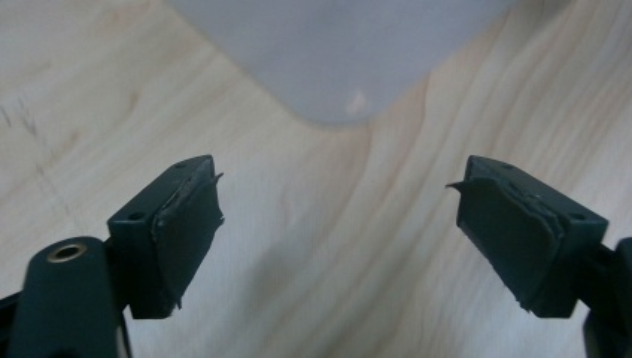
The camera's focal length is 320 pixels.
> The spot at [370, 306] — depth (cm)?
Approximately 11.3 centimetres.
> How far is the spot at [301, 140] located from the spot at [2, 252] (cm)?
It comes to 12.8 centimetres.
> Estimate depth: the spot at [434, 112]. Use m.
The depth is 0.150 metres.
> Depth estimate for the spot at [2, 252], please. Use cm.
It's about 12.7 centimetres away.
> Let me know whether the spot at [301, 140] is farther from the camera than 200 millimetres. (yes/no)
No
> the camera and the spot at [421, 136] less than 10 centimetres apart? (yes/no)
No
